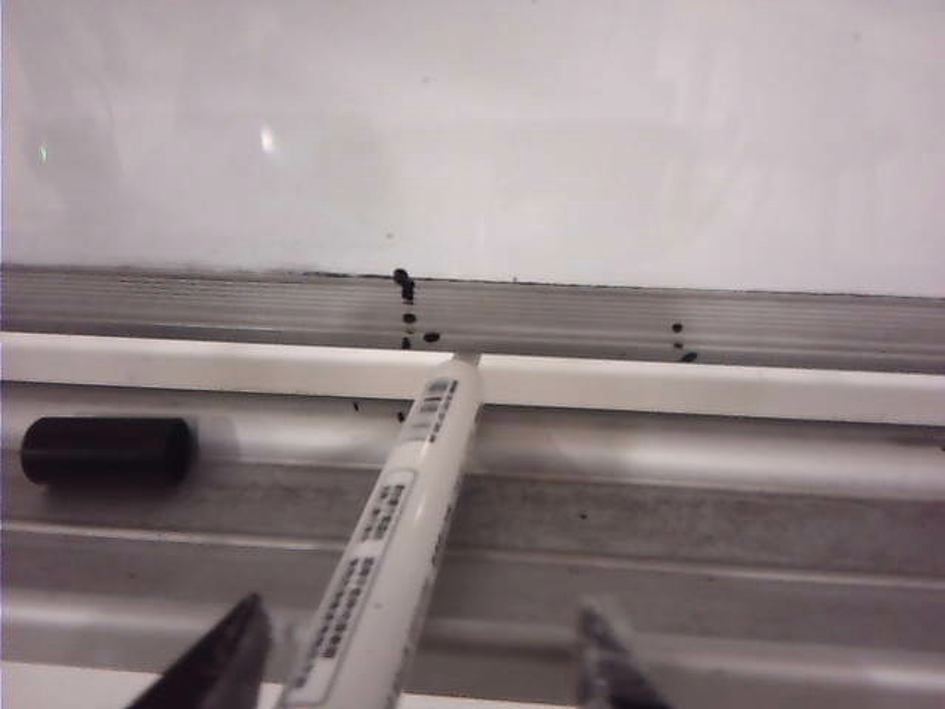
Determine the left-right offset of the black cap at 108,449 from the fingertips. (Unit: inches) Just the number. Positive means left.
+2.9
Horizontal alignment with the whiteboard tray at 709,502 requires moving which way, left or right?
right
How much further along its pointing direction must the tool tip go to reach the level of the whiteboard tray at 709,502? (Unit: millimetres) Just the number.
46
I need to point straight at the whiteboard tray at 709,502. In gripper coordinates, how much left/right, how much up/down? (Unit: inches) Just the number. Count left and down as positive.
(-2.3, +0.9)
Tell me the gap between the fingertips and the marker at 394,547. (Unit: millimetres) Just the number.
11
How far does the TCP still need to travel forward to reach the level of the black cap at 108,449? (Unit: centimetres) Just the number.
5.1
